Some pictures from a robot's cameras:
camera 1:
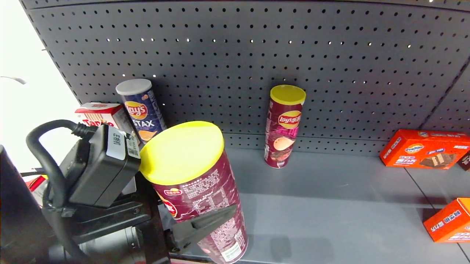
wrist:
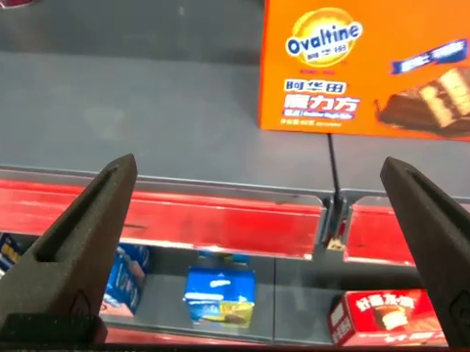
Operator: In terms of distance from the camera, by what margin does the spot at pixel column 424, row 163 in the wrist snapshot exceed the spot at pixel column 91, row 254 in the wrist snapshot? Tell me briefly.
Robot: 136 mm, approximately.
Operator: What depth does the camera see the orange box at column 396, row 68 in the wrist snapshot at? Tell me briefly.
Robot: Looks like 195 mm.
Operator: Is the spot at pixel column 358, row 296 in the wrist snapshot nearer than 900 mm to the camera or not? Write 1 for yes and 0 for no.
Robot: 1
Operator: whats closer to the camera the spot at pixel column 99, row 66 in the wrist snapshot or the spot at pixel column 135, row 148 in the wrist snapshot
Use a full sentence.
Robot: The spot at pixel column 135, row 148 in the wrist snapshot is closer.
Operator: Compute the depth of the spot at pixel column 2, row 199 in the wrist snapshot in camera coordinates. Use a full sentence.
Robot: The camera is 217 mm from the spot at pixel column 2, row 199 in the wrist snapshot.
